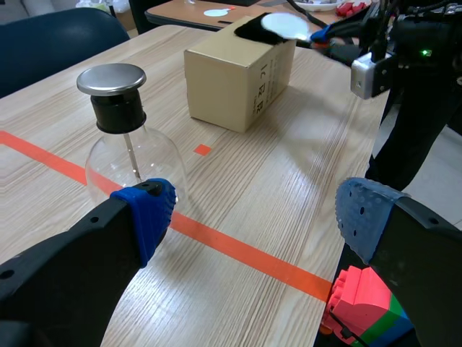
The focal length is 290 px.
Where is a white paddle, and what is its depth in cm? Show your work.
Position in the image: (283, 24)
Opposite edges: (263, 18), (310, 33)
Span in the image = √((310 - 263)² + (33 - 18)²) = 49 px
Real span ≈ 7.4 cm
Distance = focal length × real span / span in the image = 290 × 7.4 / 49 = 43.8 cm
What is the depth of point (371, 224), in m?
0.10
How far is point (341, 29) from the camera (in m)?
0.36
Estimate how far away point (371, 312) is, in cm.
21.0
